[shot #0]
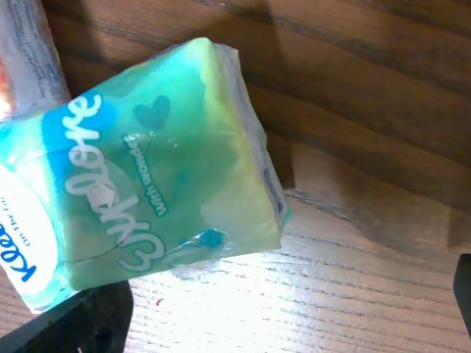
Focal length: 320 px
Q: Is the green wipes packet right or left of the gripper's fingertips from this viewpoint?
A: Left
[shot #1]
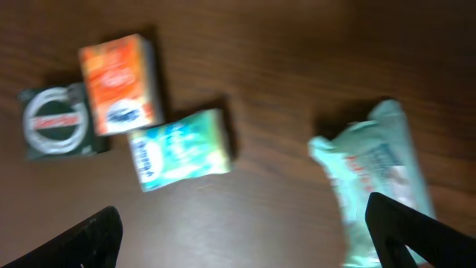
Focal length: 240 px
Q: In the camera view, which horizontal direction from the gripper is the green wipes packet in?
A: Right
